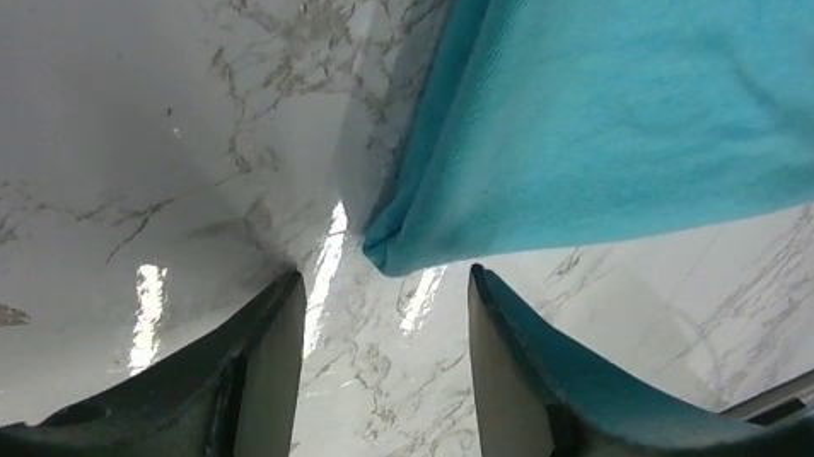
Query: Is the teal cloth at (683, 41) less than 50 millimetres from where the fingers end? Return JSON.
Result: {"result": false}
